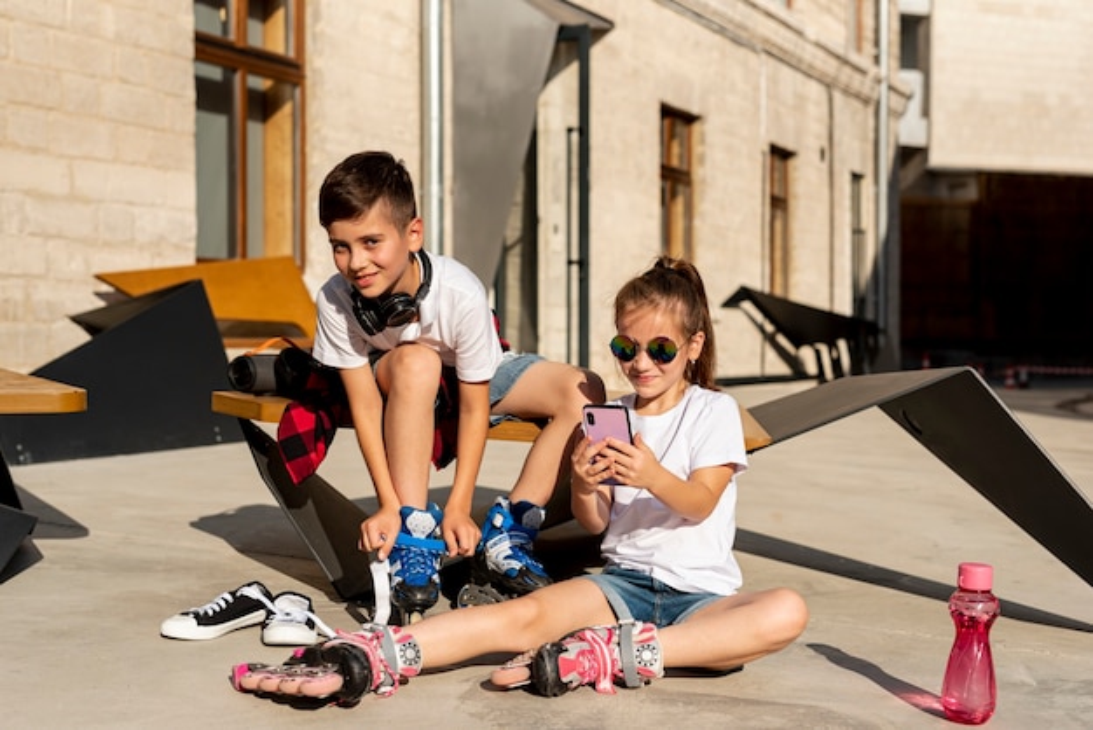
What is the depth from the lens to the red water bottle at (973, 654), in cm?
254.5
